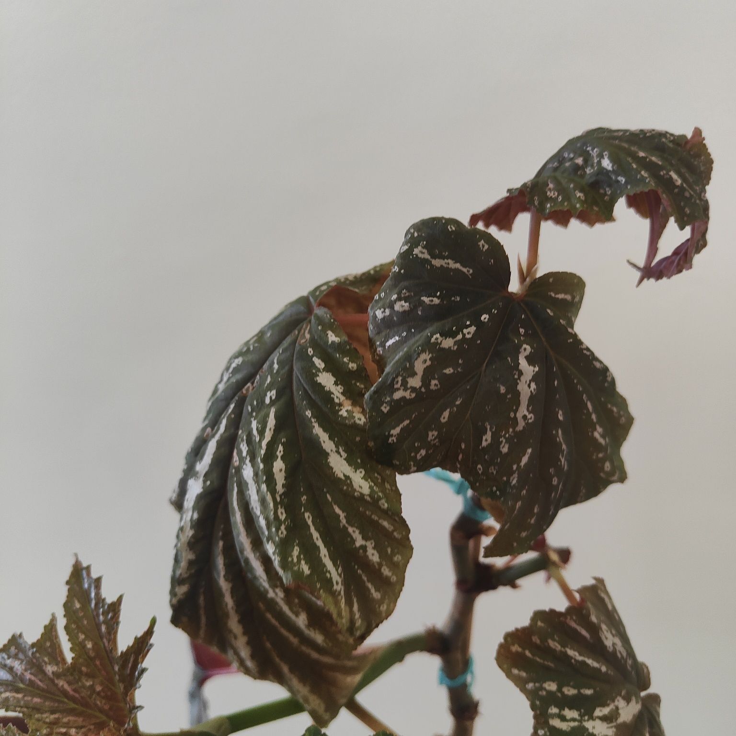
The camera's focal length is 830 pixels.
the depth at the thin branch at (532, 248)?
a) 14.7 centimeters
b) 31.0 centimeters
b

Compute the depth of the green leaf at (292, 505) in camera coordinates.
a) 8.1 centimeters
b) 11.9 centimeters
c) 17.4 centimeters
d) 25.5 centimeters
d

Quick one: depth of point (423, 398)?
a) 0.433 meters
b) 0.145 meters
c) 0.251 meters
c

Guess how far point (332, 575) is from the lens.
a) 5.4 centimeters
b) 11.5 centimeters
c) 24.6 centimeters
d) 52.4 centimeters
c

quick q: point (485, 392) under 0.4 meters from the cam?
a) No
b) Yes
b

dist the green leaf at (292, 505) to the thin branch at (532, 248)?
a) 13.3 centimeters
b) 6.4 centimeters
a

